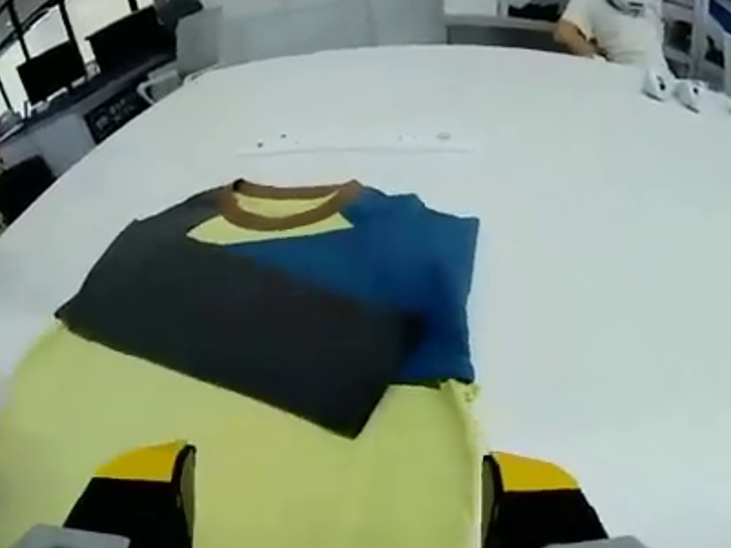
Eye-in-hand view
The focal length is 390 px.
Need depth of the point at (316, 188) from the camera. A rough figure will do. 36 centimetres
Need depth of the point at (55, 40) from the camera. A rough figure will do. 260 centimetres
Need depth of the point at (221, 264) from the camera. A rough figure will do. 29 centimetres
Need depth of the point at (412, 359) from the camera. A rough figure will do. 21 centimetres
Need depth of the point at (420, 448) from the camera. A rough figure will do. 18 centimetres
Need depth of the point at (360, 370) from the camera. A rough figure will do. 21 centimetres
